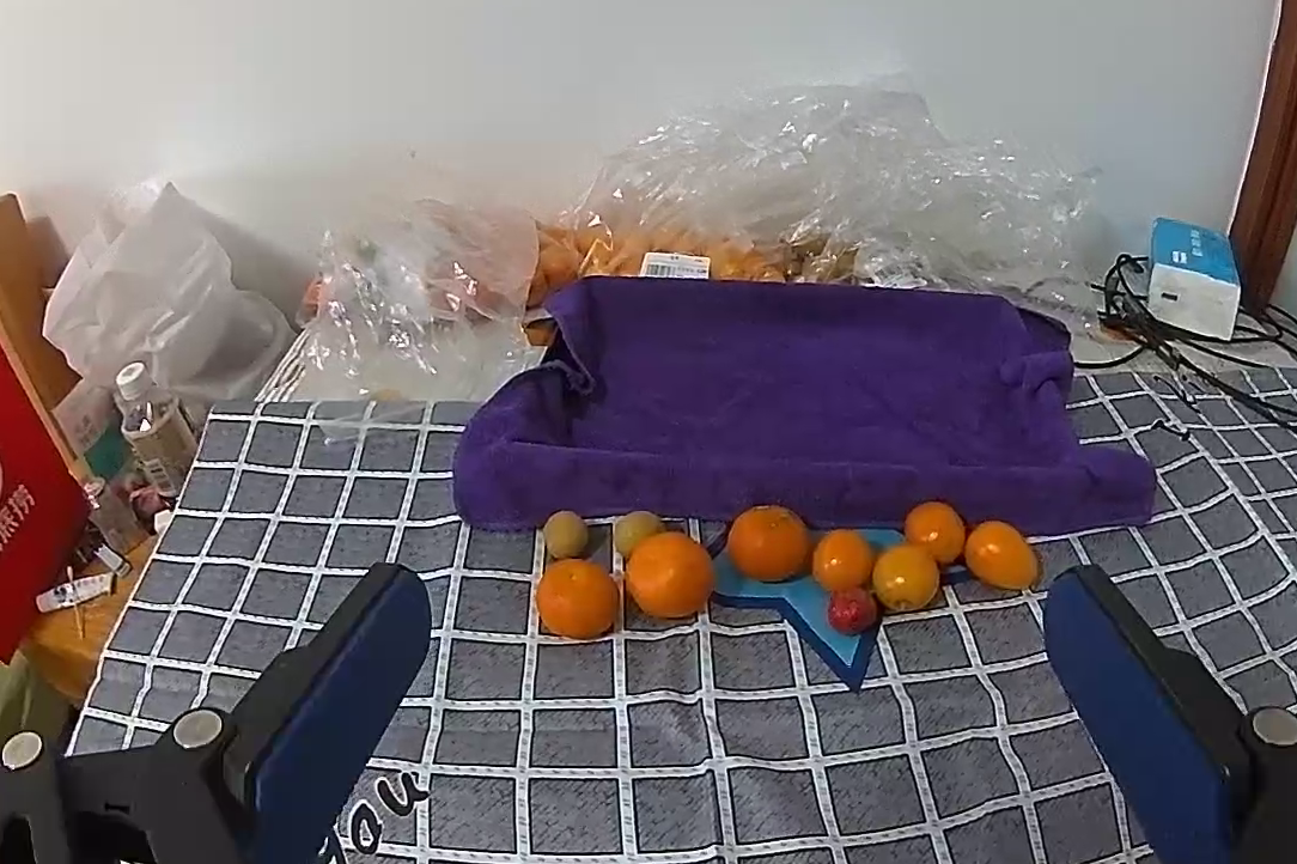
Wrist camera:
Looking at the gripper camera image, is the oval orange fruit at (668, 573) wider than 0.028 metres? True or false?
True
In this gripper camera view, is the round orange at (767, 541) narrow enough to fit between fingers that open to 0.07 metres? True or false?
True
which direction in depth does the grey checked cloth at (655, 855) travel to get to the round orange at (767, 541): farther from the camera or closer to it?
farther
Which way sideways should the purple towel at (847, 406) move so that it sits halfway across the photo horizontally?
left
How do I get the oval orange fruit at (668, 573) to the location of the round orange at (767, 541)? Answer in camera directions: left/right, up/down, forward/back. [metres] Use signs: + is right and up and forward.
(+0.047, +0.010, +0.025)
Quick one: is the grey checked cloth at (655, 855) closer to the lens than the purple towel at (847, 406), or farther?
closer
Tell me whether the purple towel at (847, 406) needs to go down or up in the image to reach the round orange at (767, 541).
down
